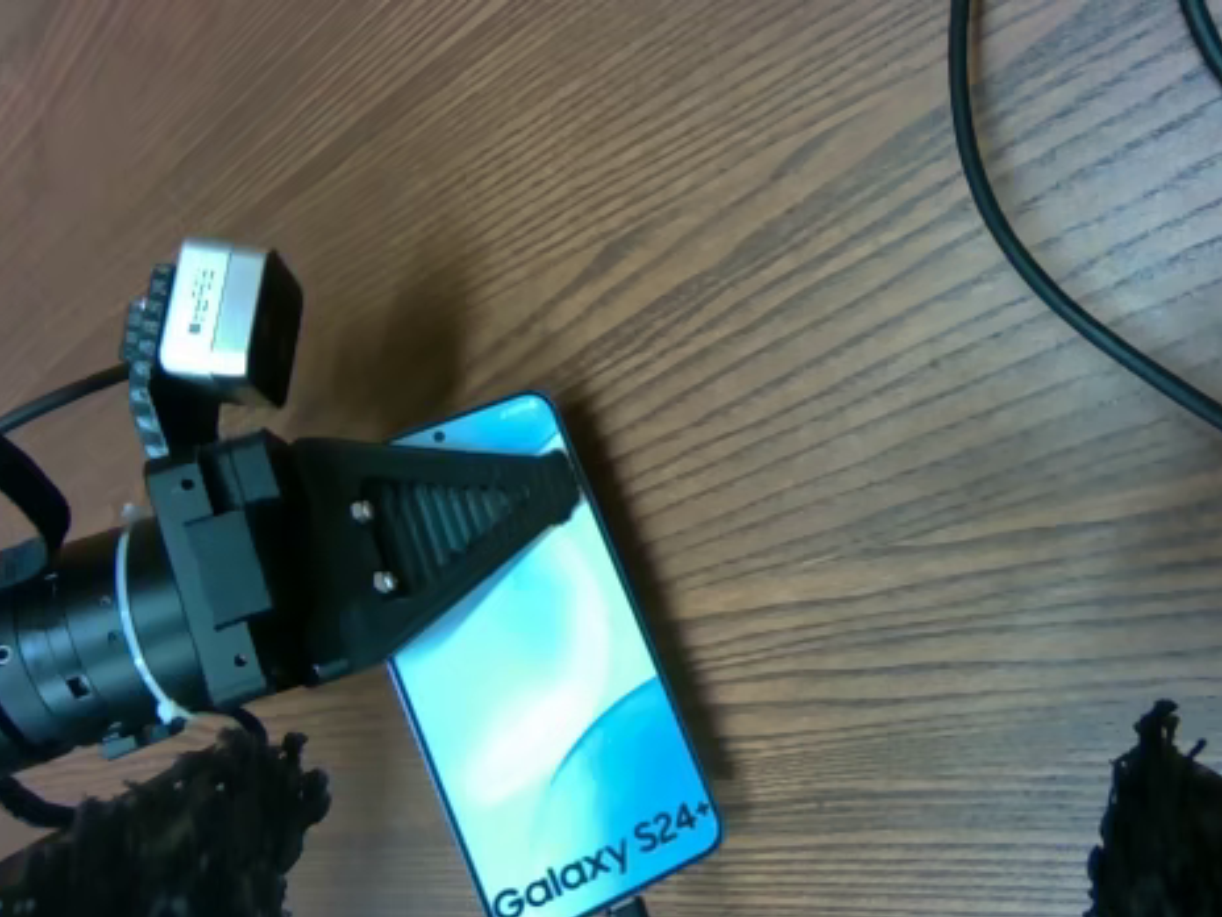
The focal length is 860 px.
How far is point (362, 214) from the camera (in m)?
0.342
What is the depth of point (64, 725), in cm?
22.1
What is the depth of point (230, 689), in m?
0.205
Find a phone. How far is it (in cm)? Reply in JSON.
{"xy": [551, 736], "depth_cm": 26.1}
